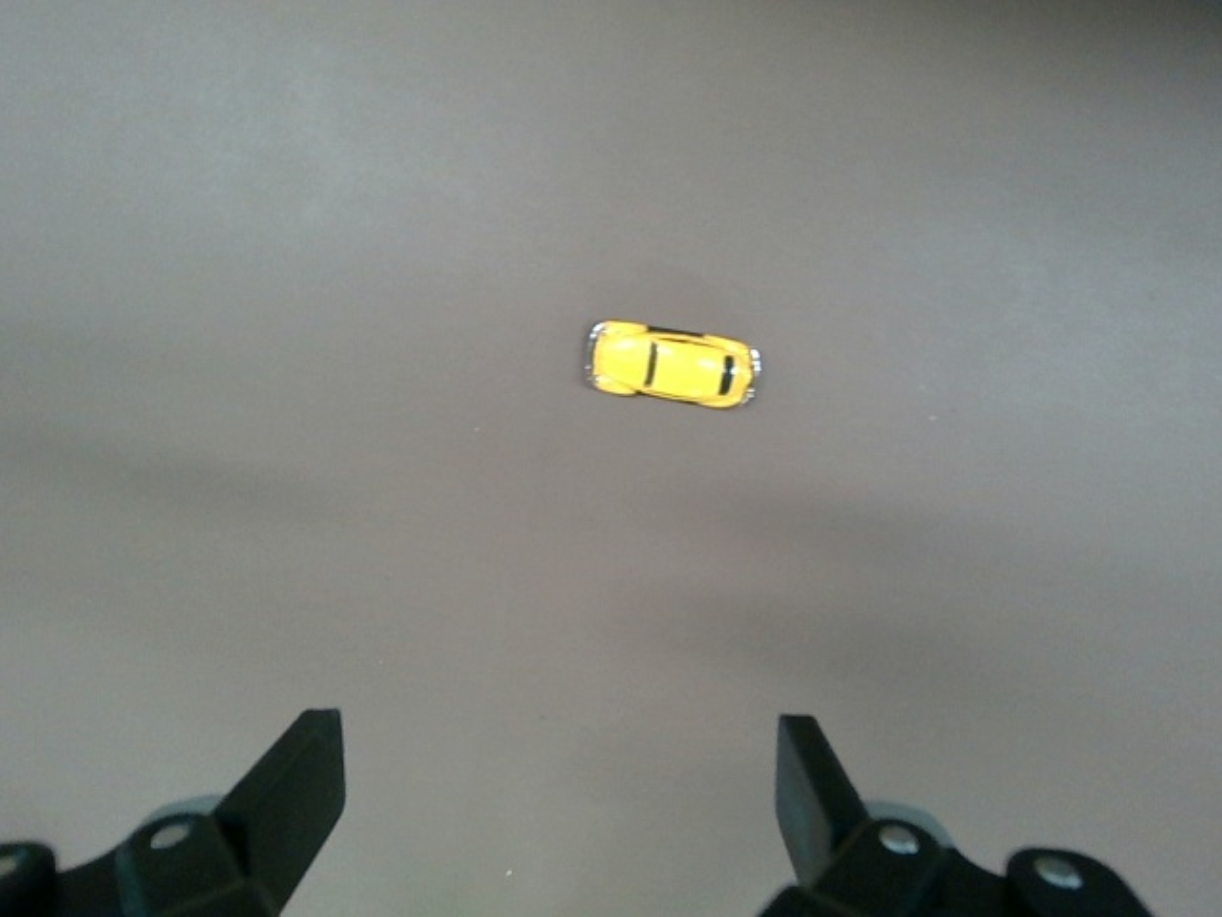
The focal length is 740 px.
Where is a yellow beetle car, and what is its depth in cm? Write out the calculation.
Location: (634, 358)
Edges: (587, 353), (759, 377)
Apparent size = √((759 − 587)² + (377 − 353)²) = 174 px
Physical size ≈ 11.8 cm
Distance = focal length × physical size / apparent size = 740 × 11.8 / 174 = 50.2 cm
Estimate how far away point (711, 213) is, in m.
0.490
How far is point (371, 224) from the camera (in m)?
0.491
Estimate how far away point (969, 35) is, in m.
0.468
